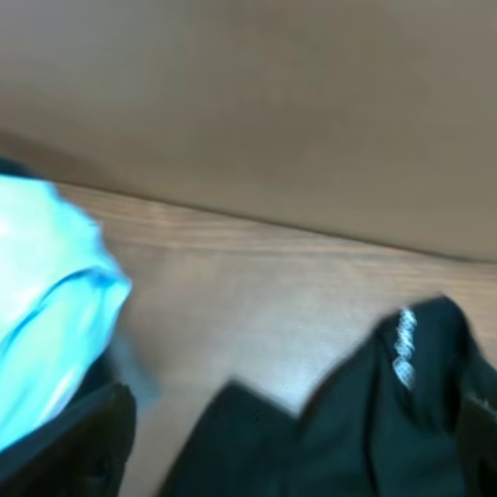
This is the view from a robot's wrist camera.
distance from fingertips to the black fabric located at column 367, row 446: 34 cm
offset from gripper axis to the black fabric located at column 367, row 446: right 6 cm, then down 26 cm
